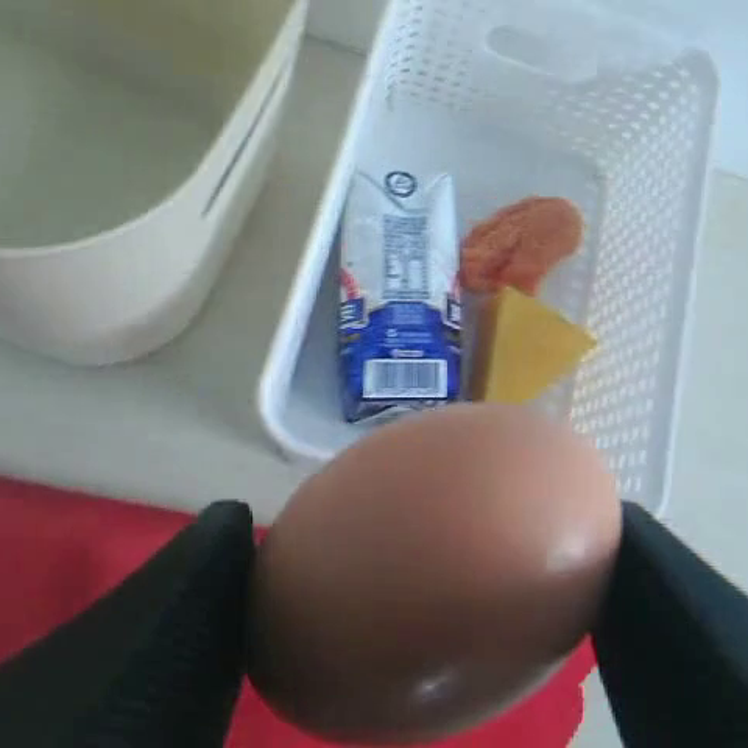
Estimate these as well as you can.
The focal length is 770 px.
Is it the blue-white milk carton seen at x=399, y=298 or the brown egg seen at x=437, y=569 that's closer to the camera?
the brown egg

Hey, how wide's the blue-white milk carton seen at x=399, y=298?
approximately 5.0 centimeters

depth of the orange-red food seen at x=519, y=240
approximately 35.6 centimeters

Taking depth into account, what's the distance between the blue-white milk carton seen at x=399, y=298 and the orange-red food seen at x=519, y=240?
approximately 7.7 centimeters

